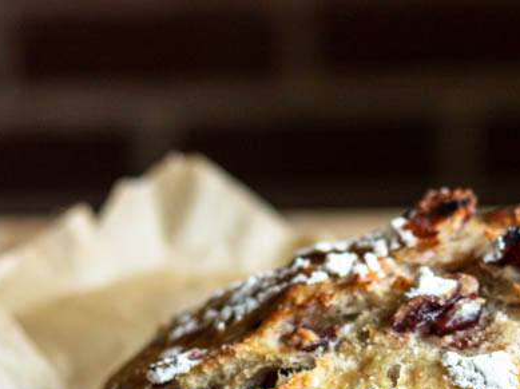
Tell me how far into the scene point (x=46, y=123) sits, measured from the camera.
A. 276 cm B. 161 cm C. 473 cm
B
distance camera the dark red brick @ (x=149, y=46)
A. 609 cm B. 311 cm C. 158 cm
C
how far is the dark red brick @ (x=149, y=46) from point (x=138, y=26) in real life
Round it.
2 cm
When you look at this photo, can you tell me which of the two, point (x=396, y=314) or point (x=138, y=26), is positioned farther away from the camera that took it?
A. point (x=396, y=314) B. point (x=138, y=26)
B
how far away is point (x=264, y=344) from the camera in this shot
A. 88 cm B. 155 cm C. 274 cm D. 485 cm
A
